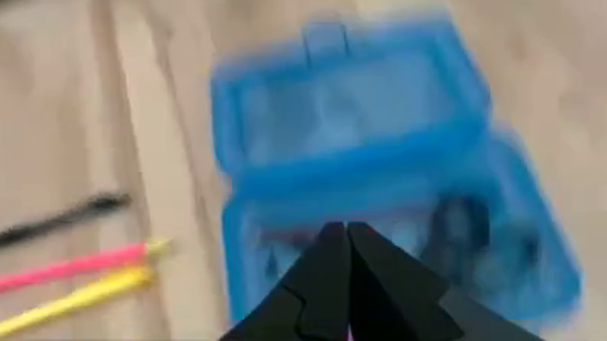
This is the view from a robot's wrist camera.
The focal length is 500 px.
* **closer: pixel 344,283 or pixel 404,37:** Pixel 344,283.
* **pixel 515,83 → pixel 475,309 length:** 38.6 centimetres.
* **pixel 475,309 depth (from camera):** 6.8 centimetres.
